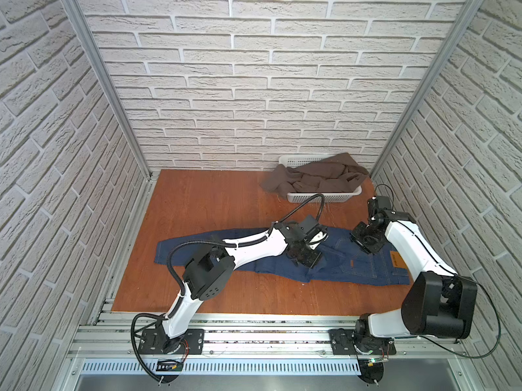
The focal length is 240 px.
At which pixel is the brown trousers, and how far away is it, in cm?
(339, 172), 115.0 cm
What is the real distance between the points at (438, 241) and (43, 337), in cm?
126.9
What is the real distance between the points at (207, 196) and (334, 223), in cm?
60.7
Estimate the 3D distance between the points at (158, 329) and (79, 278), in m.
0.34
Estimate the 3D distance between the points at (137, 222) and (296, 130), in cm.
83.7
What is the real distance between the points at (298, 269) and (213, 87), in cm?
78.7
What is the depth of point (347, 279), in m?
0.89
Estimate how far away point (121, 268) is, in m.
0.93
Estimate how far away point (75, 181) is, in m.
0.74
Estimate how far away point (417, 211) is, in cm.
96.0
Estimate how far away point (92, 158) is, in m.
0.82
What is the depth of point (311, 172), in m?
1.18
